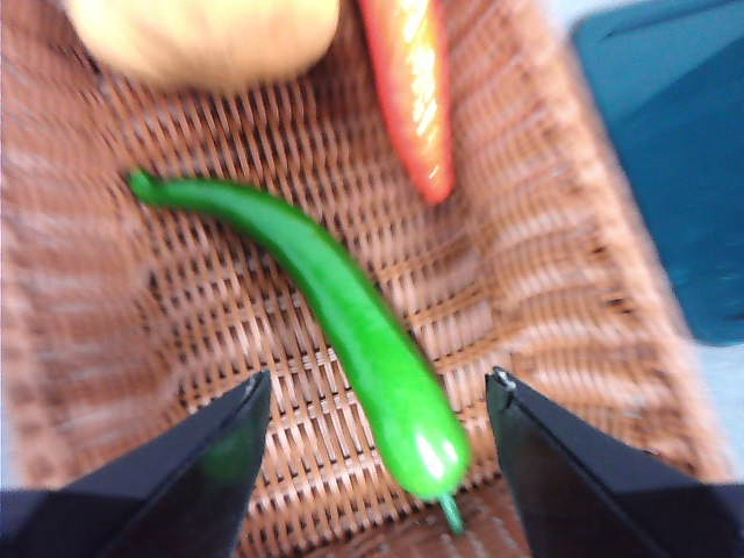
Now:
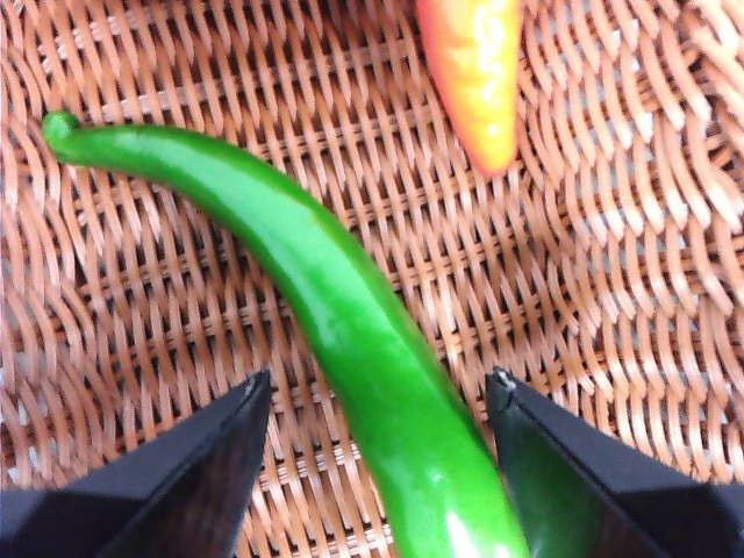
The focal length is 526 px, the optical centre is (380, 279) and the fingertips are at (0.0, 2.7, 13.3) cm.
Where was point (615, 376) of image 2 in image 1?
[533, 338]
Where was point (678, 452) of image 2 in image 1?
[577, 385]
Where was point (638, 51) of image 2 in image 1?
[524, 117]
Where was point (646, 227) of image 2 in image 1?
[541, 231]
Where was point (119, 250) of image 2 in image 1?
[180, 264]
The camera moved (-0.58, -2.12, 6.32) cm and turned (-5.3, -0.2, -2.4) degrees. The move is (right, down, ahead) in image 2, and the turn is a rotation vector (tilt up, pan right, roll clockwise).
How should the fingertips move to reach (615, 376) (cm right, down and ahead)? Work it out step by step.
Match in image 1: (533, 338)
Lens distortion: small
With the camera's turn undone = (533, 338) rotated by (5.3, 0.2, 2.4) degrees = (532, 295)
Parallax in x = 532 - 615 = -83 px
Pixels from centre = 532 - 380 = 152 px
Depth = (focal length * move right - pixels from centre * move ahead) / parallax = (526 * (-0.58) - 152 * 6.32) / (-83) = (-305.08 - 960.64) / (-83) = -1265.72 / (-83) = 15.2 cm
Right of the camera = (x - centre x) * depth / focal length = (615 - 380) * 15.2 / 526 = 6.8 cm
Down from the camera = (y - centre y) * depth / focal length = (376 - 279) * 15.2 / 526 = 2.8 cm
From the fingertips = (right, down, depth) - fingertips = (6.8, 2.8, 15.2) - (0.0, 2.7, 13.3) = (6.8, 0.1, 1.9) cm
Would the fingertips close on that exact spot? no
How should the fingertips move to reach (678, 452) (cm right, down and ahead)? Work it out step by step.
Match in image 1: (577, 385)
Lens distortion: small
With the camera's turn undone = (577, 385) rotated by (5.3, 0.2, 2.4) degrees = (573, 343)
Parallax in y = 343 - 452 = -109 px
Pixels from centre = 343 - 279 = 64 px
Depth = (focal length * move down - pixels from centre * move ahead) / parallax = (526 * (-2.12) - 64 * 6.32) / (-109) = (-1115.12 - 404.48) / (-109) = -1519.6 / (-109) = 13.9 cm
Right of the camera = (x - centre x) * depth / focal length = (678 - 380) * 13.9 / 526 = 7.9 cm
Down from the camera = (y - centre y) * depth / focal length = (452 - 279) * 13.9 / 526 = 4.6 cm
From the fingertips = (right, down, depth) - fingertips = (7.9, 4.6, 13.9) - (0.0, 2.7, 13.3) = (7.9, 1.9, 0.6) cm
Would the fingertips close on that exact spot? no
